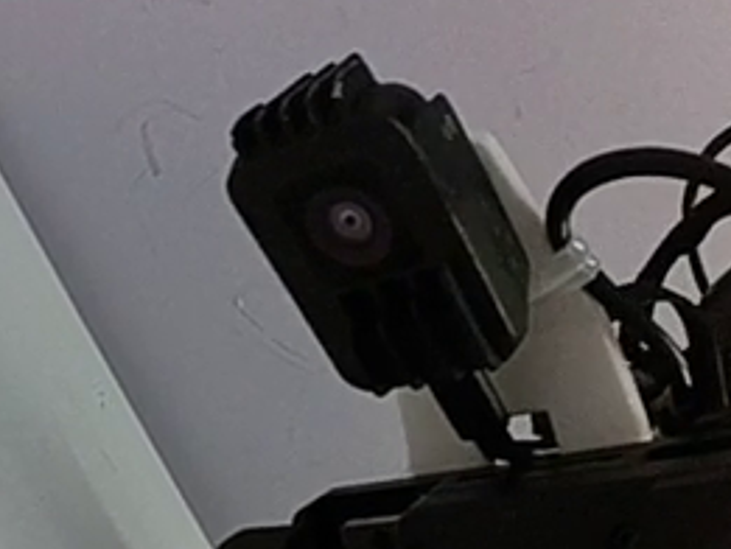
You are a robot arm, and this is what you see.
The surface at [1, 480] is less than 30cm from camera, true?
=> no
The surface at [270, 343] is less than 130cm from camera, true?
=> yes
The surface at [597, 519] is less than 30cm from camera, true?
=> yes
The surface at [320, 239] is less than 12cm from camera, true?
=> no
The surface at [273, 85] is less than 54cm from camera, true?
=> no
